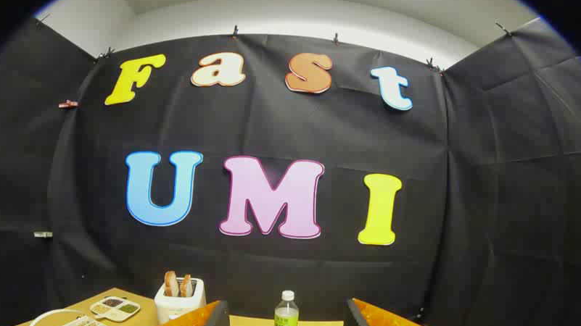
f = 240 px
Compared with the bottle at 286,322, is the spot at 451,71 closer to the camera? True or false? false
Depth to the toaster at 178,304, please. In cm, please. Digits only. 41.4
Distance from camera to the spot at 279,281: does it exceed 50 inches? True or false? false
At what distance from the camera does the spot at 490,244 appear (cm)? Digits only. 58.2
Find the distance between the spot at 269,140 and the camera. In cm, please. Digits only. 85.1
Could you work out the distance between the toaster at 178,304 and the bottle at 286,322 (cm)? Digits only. 26.4
